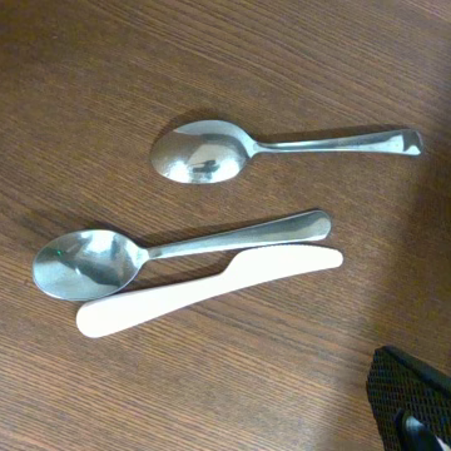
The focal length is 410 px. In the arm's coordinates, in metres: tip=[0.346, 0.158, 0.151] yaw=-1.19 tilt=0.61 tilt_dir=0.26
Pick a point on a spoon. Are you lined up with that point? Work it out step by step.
Spoon: at (201, 154)
Where the gripper would land if lowered vertically: (156, 319)
Error right in the image ≈ 0.026 m
Error up in the image ≈ 0.106 m
Image right, in the arm's axes = (cos(yaw), sin(yaw)) = (cos(-1.19), sin(-1.19)) = (0.372, -0.928)
Image up, in the arm's axes = (-sin(yaw), cos(yaw)) = (0.928, 0.372)
Move = error right * image right + error up * image up = 0.026 * (0.372, -0.928) + 0.106 * (0.928, 0.372) = (0.108, 0.015) m
Goal = tip + move = (0.346, 0.158) + (0.108, 0.015) = (0.454, 0.173) m
Length of the move = sqrt(0.108^2 + 0.015^2) = 0.109 m
Lined up (within 0.02 m)? 0.109 >= 0.02, so no
